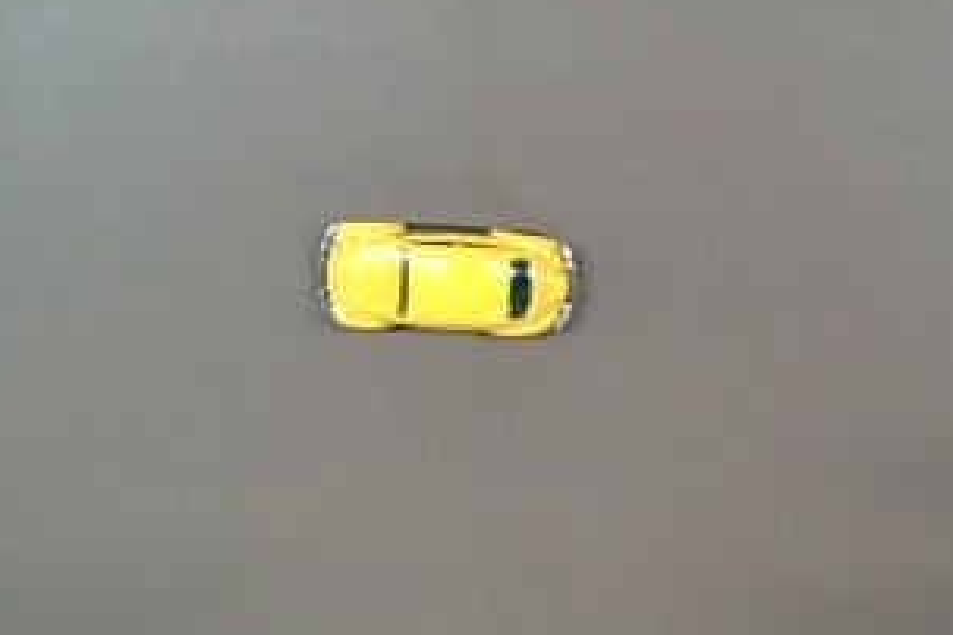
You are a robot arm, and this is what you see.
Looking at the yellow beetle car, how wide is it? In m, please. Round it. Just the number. 0.04
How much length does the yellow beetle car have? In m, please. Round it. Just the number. 0.11
